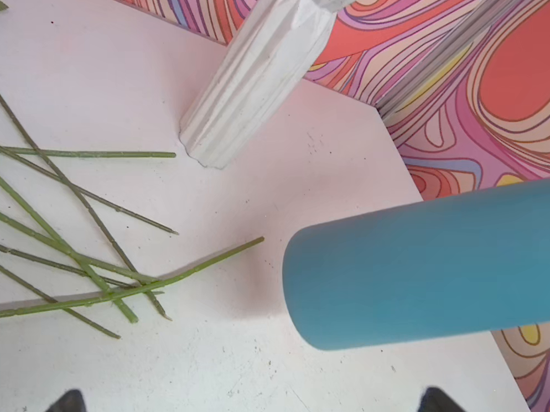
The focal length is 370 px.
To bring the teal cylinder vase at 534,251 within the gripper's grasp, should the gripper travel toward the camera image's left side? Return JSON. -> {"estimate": "no"}
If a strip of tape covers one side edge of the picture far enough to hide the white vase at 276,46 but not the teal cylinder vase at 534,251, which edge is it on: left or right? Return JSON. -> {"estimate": "left"}
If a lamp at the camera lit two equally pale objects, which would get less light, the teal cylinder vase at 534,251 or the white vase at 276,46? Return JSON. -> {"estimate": "the white vase"}
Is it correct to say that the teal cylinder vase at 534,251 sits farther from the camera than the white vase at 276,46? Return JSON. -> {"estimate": "no"}
